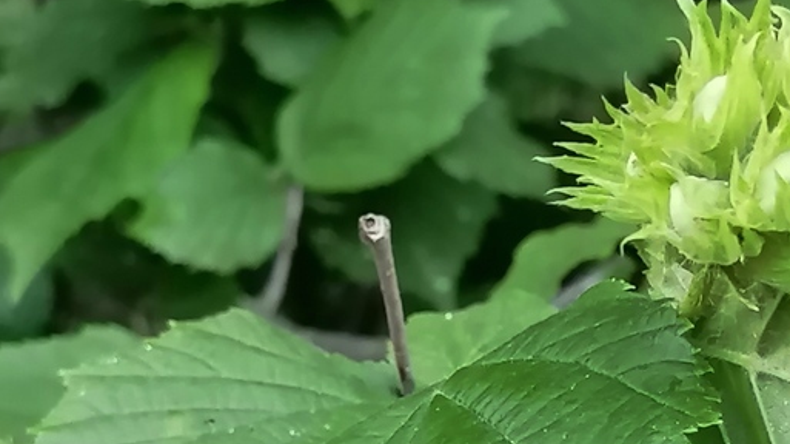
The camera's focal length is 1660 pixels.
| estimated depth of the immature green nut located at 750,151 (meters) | 0.19 |
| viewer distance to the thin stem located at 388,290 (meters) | 0.24 |
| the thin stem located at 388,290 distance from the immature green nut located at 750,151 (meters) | 0.06 |
